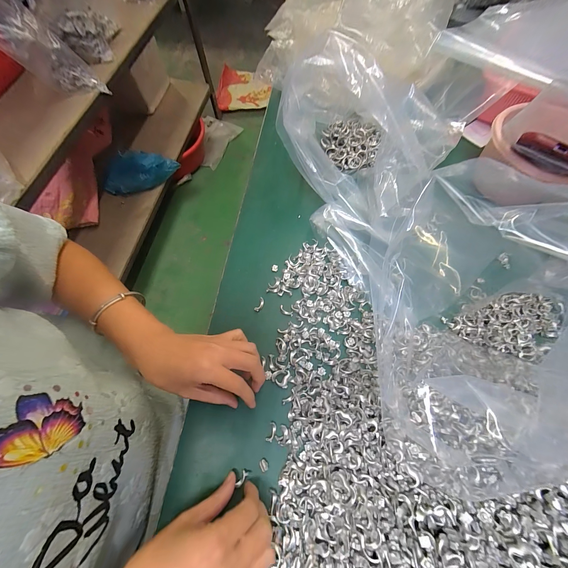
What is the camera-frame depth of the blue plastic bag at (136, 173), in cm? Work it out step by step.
Edges: (109, 162), (178, 169)
True span across the line of sight ≈ 28.7 cm
Span in the image = √((178 − 109)² + (169 − 162)²) = 69 px
Focal length ≈ 240 px
Depth = focal length × true span / span in the image = 240 × 28.7 / 69 = 99.8 cm
